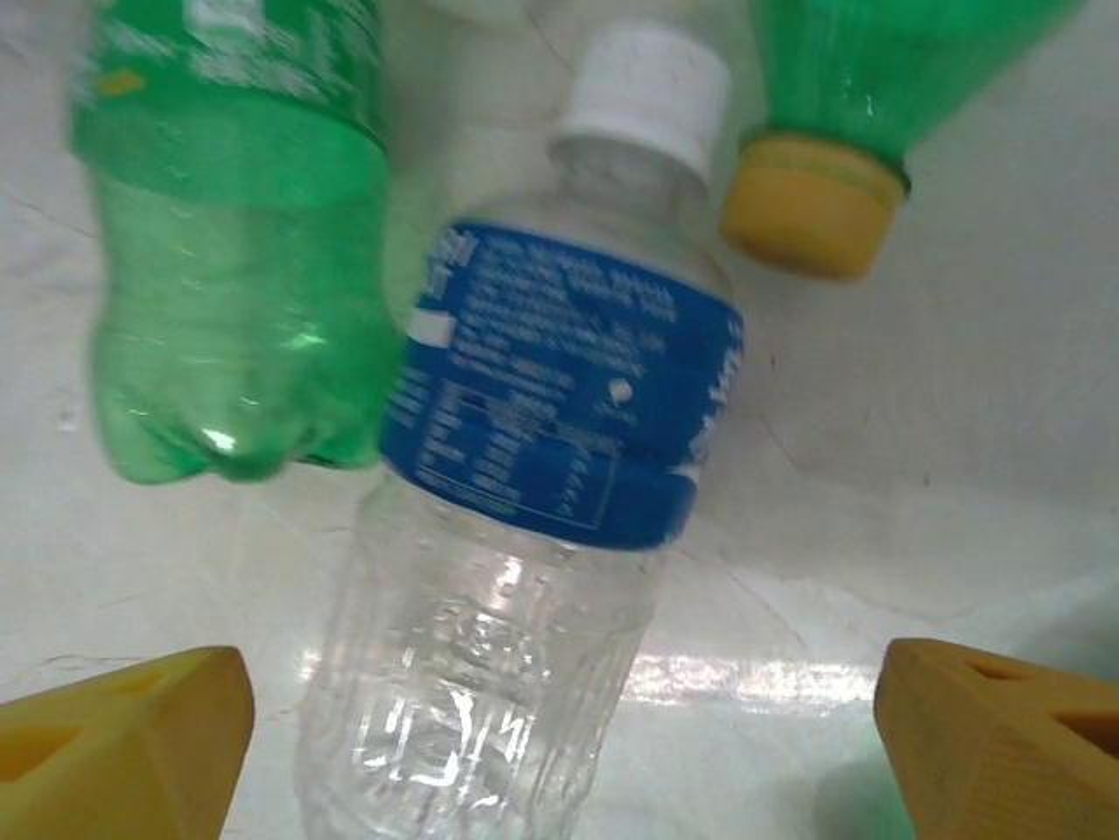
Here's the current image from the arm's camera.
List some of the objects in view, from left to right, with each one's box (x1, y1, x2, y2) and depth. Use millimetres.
1. green plastic bottle: [72, 0, 402, 483]; 123 mm
2. clear plastic bottle: [297, 23, 743, 840]; 107 mm
3. green plastic bottle: [722, 0, 1084, 280]; 120 mm

